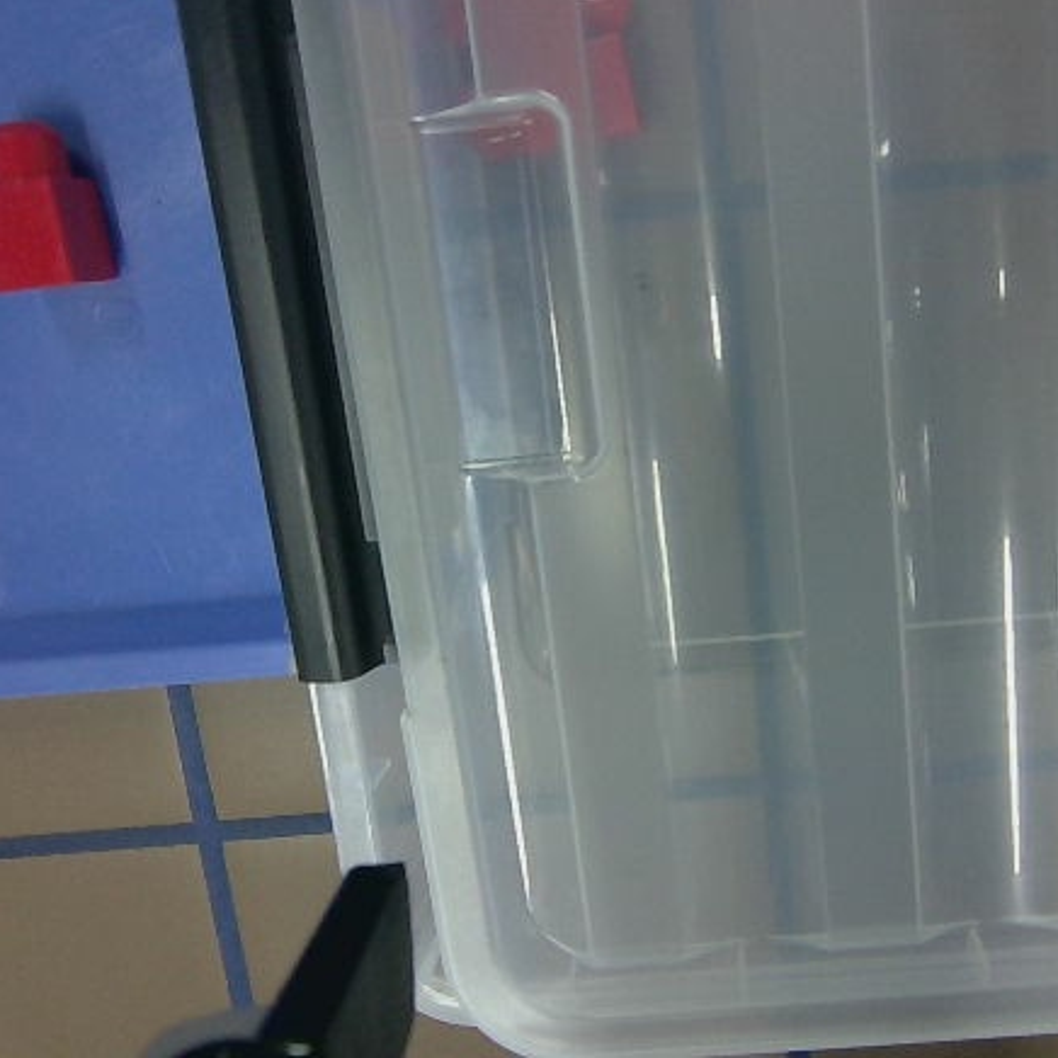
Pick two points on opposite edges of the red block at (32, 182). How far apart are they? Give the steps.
Physical span: about 5.9 cm
Opposite edges: (20, 122), (53, 288)
Span in the image = sqrt((53 - 20)^2 + (288 - 122)^2) = 169 px
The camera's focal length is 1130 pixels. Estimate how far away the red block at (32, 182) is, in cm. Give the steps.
Depth = focal length * physical span / span in the image = 1130 * 5.9 / 169 = 39.4 cm
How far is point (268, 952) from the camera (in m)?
0.49
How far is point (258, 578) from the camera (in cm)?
44.7
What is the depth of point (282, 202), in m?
0.24
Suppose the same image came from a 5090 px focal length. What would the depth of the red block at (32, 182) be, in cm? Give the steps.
Depth = focal length * physical span / span in the image = 5090 * 5.9 / 169 = 177.7 cm
